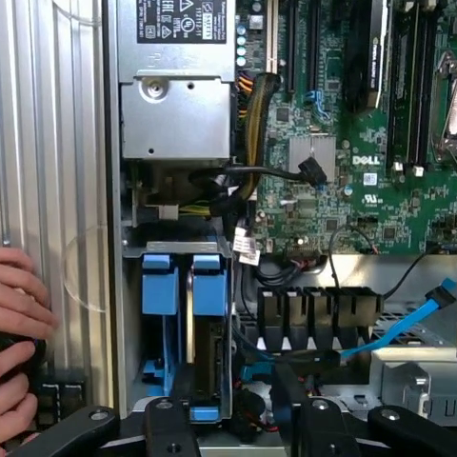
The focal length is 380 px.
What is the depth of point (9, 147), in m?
0.385
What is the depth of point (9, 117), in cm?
38.2
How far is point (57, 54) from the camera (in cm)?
37.4
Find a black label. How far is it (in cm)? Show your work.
Position in the image: (165, 21)
Opposite edges: (137, 21), (225, 21)
Span in pixels = 225 - 137 = 88 px
Real span ≈ 4.9 cm
Distance = focal length · real span / span in pixels = 380 · 4.9 / 88 = 21.2 cm
